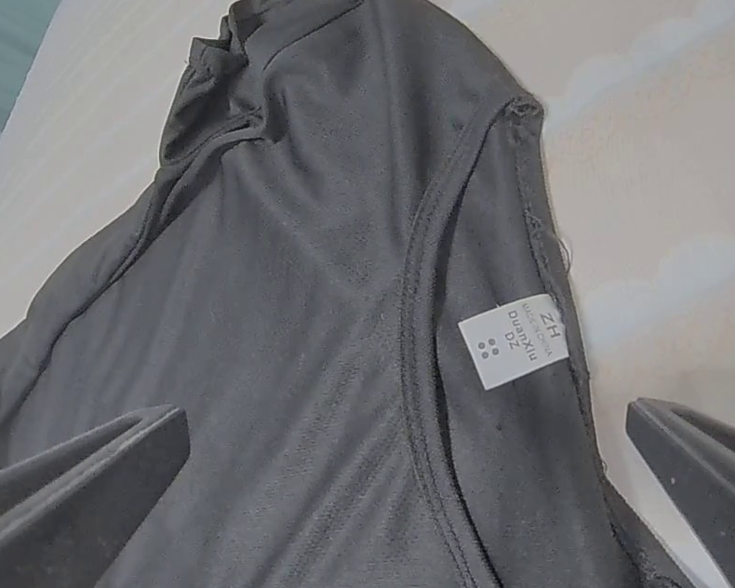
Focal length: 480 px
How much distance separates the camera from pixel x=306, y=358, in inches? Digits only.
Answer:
8.0
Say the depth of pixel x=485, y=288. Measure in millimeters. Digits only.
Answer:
164
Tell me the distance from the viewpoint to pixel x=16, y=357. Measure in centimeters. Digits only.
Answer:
41.6
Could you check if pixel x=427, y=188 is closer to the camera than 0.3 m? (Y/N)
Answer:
Y
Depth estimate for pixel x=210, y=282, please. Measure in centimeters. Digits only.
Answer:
25.2
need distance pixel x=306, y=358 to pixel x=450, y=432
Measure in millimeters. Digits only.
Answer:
69
